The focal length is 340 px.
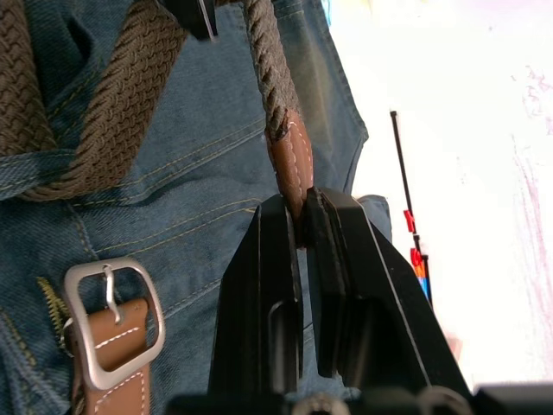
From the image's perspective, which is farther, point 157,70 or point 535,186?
point 535,186

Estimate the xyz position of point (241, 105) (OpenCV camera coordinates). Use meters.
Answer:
(-0.029, -0.073, 0.258)

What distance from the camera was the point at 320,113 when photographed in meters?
0.351

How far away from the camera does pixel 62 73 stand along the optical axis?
141mm

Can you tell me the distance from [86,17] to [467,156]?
2.067 feet

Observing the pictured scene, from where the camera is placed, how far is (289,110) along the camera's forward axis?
0.287 ft

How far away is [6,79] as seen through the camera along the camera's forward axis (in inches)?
4.52

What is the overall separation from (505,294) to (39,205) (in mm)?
704

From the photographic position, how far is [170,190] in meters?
0.183

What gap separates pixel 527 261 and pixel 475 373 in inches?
9.31

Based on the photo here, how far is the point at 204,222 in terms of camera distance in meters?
0.199

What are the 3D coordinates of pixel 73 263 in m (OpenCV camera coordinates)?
(-0.084, 0.025, 0.135)

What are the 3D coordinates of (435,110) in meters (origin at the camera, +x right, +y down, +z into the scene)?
(0.295, -0.171, 0.633)

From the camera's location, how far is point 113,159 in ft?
0.430

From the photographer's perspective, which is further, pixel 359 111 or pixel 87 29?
pixel 359 111

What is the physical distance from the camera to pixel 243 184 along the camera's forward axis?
235mm

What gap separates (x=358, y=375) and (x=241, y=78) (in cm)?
24.4

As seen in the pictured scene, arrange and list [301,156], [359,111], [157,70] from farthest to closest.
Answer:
[359,111], [157,70], [301,156]

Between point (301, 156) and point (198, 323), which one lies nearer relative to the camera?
point (301, 156)

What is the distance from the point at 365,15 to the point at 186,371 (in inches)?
27.12

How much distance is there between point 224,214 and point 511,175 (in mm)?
573

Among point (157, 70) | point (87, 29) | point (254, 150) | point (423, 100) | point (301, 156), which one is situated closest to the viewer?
point (301, 156)

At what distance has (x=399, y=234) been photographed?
589 mm
